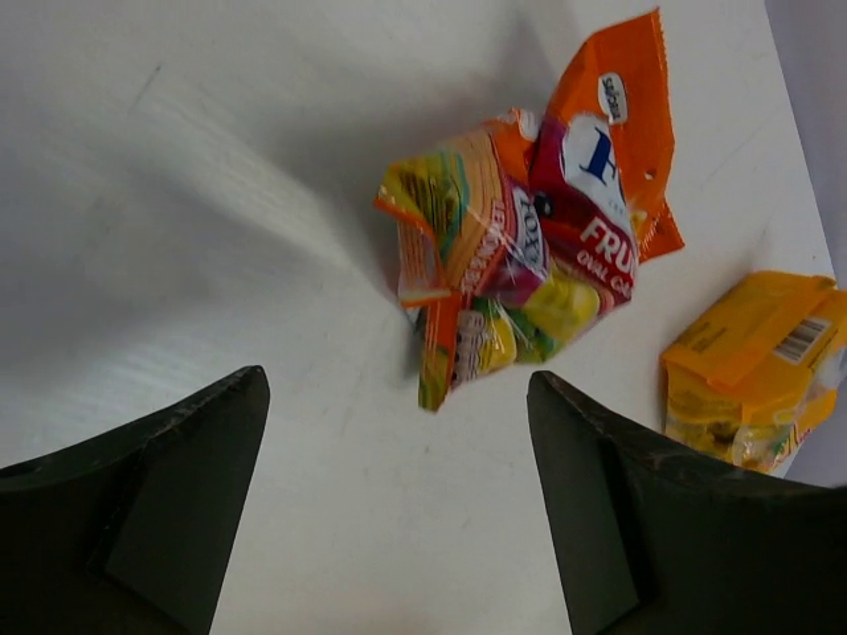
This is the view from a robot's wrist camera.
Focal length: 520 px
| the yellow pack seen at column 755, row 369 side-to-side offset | 227 millimeters to the right. |
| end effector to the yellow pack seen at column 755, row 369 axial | 109 millimeters. |
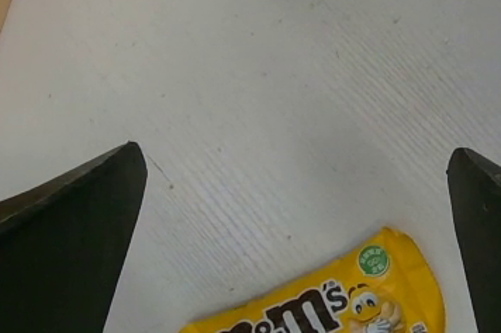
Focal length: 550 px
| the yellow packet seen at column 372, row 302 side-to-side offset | 34 millimeters to the right. |
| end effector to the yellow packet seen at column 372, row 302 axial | 16 millimeters. |
